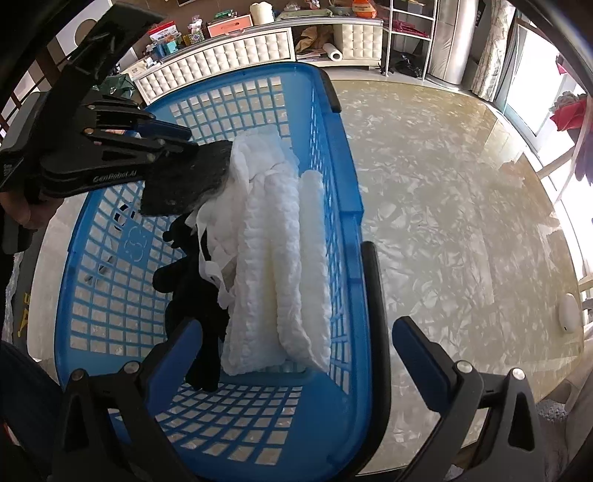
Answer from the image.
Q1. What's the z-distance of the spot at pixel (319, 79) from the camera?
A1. 5.7 inches

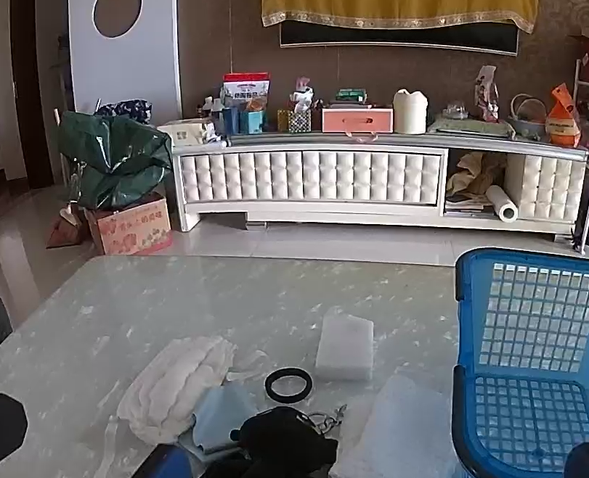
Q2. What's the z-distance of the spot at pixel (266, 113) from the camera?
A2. 70.5 inches

